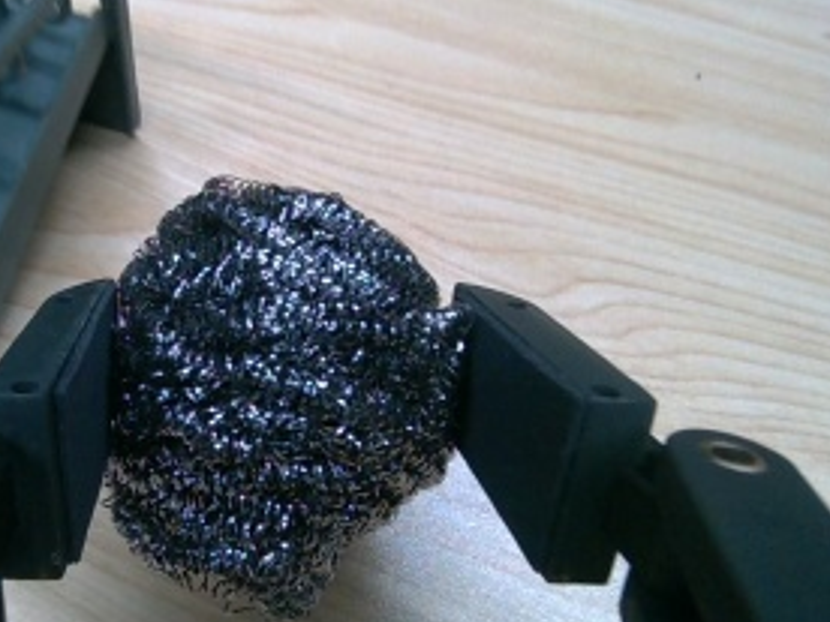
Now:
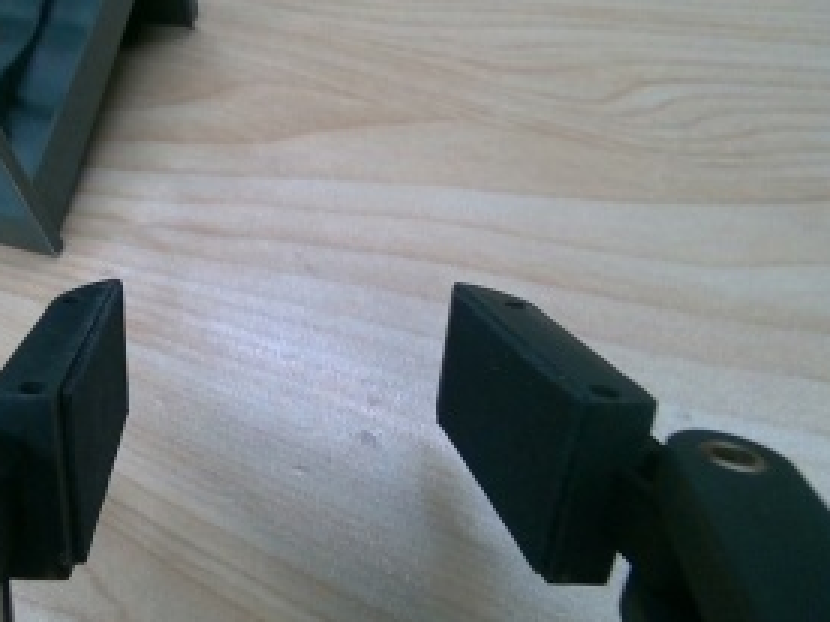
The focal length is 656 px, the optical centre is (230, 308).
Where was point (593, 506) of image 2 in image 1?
on the gripper
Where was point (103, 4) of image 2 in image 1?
[39, 141]
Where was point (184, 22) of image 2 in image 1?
[125, 130]
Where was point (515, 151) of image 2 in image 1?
hidden
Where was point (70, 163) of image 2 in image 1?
out of view
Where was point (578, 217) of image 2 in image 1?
hidden
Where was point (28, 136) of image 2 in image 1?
out of view
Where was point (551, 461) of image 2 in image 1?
on the gripper
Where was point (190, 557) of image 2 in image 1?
out of view
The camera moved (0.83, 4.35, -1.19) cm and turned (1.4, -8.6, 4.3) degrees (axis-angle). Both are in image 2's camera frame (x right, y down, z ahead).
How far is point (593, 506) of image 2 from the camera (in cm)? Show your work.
Match in image 1: it moves with the camera, so can't triangulate
Depth ≈ 7.3 cm
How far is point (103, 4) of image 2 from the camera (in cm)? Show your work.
Match in image 1: (39, 141)
Lens distortion: small
Without the rotation = (39, 141) rotated by (-1.4, 8.6, -4.3) degrees = (132, 174)
Parallax in y = 174 − 4 = 170 px
Pixels from centre = 174 − 308 = -134 px
Depth = (focal length × move down − pixels from centre × move ahead) / parallax = (656 × 4.35 − (-134) × (-1.19)) / 170 = (2853.6 − 159.46) / 170 = 2694.14 / 170 = 15.8 cm
